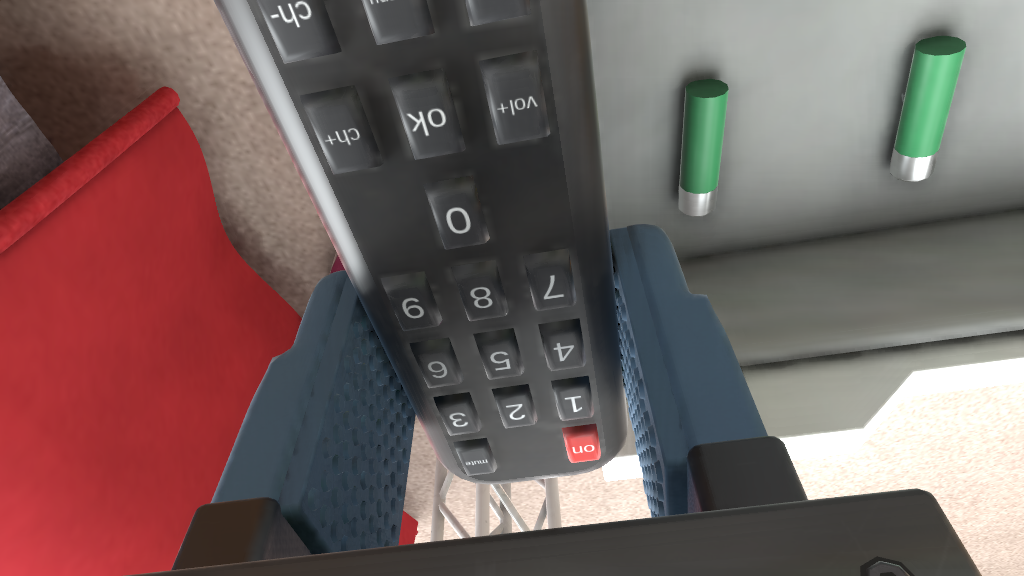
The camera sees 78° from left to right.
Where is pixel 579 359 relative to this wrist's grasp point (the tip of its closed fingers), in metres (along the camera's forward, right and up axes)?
(-0.014, 0.014, -0.007)

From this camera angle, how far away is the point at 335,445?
0.313ft

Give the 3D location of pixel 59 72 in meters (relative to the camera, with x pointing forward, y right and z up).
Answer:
(0.808, -0.580, 0.276)

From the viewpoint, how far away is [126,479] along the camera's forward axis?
2.137 ft

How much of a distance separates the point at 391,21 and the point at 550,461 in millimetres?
103

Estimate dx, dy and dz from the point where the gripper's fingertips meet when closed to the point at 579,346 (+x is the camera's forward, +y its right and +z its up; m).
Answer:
(-0.016, 0.014, -0.004)

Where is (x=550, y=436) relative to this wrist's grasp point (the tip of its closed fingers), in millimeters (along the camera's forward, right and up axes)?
(7, 10, -26)

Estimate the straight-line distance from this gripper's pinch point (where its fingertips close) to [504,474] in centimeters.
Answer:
4.1

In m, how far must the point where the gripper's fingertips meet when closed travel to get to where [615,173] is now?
0.127

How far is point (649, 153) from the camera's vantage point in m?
0.235

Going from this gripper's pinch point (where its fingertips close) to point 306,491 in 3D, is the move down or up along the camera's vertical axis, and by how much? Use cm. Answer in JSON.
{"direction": "down", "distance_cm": 2.0}

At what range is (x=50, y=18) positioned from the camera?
0.762 metres

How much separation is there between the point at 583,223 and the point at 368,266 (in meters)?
0.036

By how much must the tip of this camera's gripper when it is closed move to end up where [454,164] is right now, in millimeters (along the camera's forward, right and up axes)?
(-41, -6, 24)

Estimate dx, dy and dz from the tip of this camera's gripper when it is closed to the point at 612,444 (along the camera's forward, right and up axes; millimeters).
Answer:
(10, 24, -29)

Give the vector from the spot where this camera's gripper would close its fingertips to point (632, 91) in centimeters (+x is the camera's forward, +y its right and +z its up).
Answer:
(8.7, 4.4, 7.5)

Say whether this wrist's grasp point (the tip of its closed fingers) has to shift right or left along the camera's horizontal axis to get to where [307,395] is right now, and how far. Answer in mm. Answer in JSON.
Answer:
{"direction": "left", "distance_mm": 29}

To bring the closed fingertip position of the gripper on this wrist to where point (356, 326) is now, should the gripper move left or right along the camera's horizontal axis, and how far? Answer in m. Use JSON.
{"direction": "left", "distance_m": 0.025}

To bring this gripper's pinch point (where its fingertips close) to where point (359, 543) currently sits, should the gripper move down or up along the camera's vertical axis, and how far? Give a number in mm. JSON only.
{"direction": "down", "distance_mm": 33}

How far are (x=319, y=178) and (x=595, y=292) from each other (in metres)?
0.049
